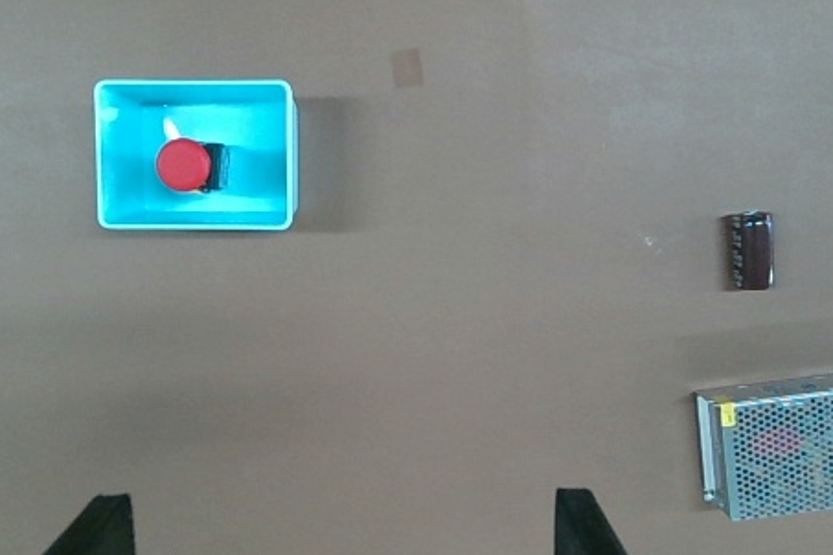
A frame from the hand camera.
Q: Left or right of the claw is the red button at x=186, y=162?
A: Left
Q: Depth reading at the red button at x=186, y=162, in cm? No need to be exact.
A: 51 cm
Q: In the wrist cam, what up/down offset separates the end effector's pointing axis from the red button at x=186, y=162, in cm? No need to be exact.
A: 9 cm up
